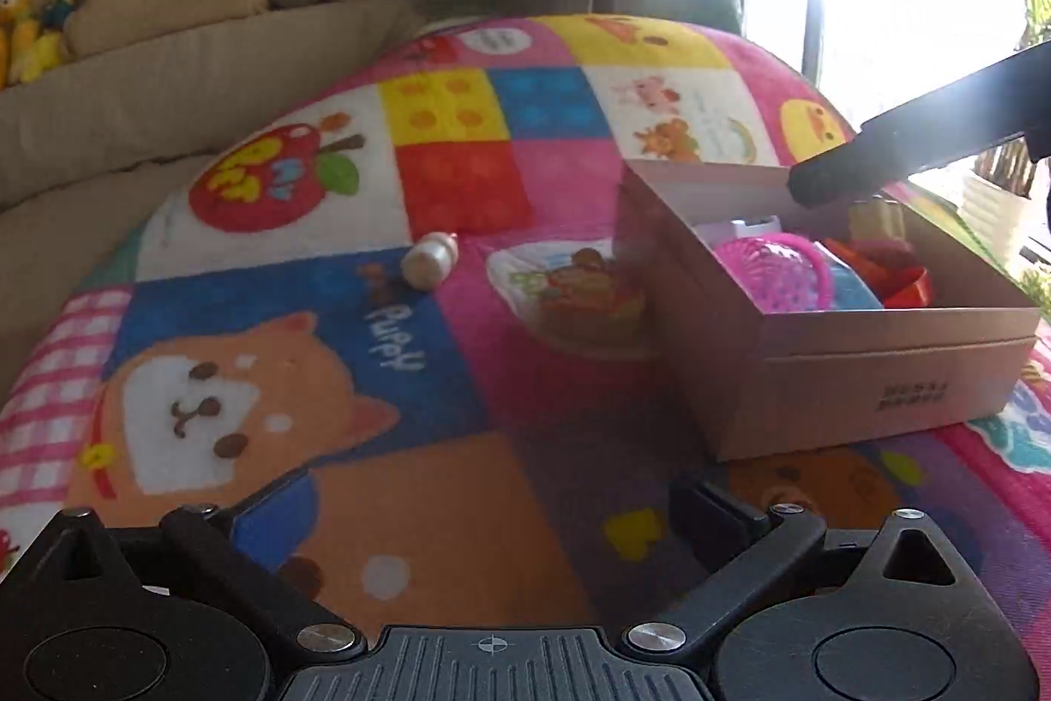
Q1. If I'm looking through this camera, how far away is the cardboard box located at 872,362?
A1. 18.6 cm.

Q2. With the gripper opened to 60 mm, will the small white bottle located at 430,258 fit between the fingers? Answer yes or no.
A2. Yes.

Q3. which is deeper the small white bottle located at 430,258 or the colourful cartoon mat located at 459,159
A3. The colourful cartoon mat.

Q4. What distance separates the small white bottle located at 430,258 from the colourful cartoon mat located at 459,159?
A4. 14.2 cm.

